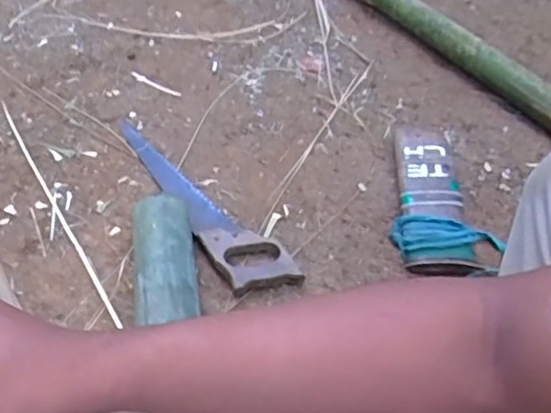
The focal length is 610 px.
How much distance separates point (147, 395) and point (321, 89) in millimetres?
890

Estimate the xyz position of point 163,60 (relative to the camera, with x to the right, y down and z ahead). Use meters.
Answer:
(-0.223, -0.287, 1.184)

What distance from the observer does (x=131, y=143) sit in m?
1.012

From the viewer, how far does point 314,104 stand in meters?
1.103

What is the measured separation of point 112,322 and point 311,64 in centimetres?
63.4

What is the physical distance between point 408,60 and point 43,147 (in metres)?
0.684

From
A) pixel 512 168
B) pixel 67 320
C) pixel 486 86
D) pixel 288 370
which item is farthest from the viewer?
pixel 486 86

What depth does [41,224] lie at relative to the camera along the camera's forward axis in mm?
876

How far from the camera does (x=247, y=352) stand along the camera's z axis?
1.038 ft

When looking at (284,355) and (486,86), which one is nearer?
(284,355)

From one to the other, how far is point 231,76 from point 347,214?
0.388 meters

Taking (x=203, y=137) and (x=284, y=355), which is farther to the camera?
(x=203, y=137)

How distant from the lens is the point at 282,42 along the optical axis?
1224 millimetres

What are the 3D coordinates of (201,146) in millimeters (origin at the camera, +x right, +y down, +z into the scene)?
(-127, -102, 1025)

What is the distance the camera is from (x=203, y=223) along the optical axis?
88.1cm

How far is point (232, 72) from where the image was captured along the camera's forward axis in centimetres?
115.8

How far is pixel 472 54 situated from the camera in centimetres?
111.0

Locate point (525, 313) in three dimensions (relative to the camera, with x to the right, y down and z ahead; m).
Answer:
(0.122, 0.053, 0.316)

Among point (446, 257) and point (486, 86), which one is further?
point (486, 86)

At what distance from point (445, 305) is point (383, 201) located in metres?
0.627

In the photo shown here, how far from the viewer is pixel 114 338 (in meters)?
0.296

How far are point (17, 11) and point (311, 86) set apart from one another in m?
0.667

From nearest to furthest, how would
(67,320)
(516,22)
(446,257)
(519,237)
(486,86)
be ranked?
(519,237) < (67,320) < (446,257) < (486,86) < (516,22)
